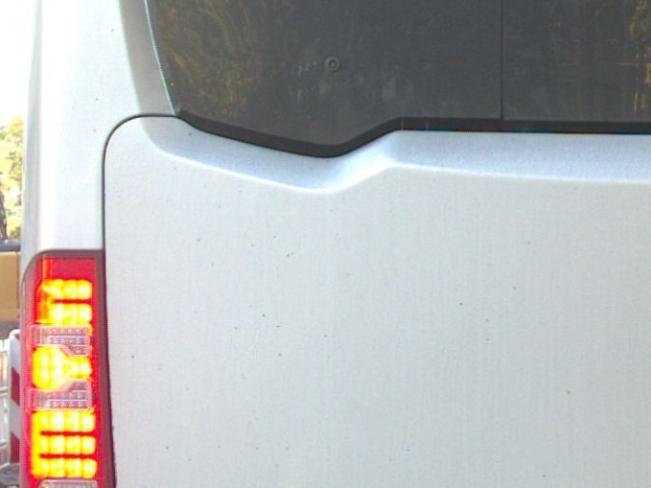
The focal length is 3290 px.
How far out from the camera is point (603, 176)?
19.7 ft

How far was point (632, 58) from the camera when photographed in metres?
6.03

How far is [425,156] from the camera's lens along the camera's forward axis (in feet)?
20.4

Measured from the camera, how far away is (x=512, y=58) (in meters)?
6.03

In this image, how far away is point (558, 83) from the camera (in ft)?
19.9

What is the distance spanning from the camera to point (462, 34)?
607 cm

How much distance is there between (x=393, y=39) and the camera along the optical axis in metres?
6.06

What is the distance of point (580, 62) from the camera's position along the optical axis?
604 cm

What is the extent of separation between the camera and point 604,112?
6.06 metres
